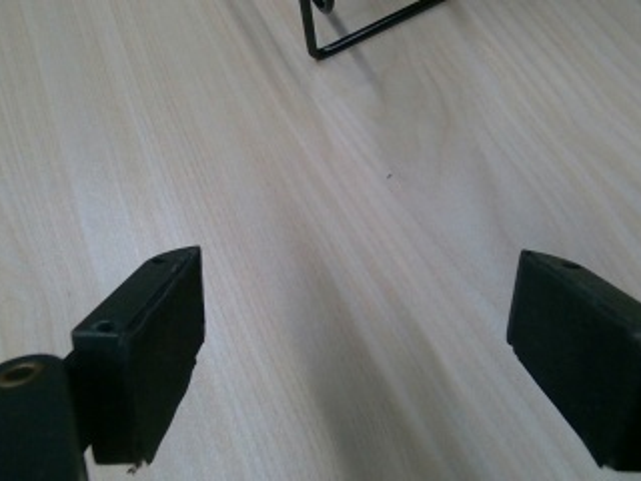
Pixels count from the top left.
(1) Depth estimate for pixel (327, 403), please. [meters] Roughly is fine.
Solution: Approx. 0.14 m.
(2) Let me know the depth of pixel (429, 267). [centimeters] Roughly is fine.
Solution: Approx. 15 cm.
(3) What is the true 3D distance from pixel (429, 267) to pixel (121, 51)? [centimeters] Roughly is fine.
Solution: Approx. 17 cm.
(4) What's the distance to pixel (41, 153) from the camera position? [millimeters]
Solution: Approx. 187 mm.
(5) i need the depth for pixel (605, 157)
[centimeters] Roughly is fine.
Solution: Approx. 16 cm.
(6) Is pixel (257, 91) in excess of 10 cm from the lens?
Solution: Yes.
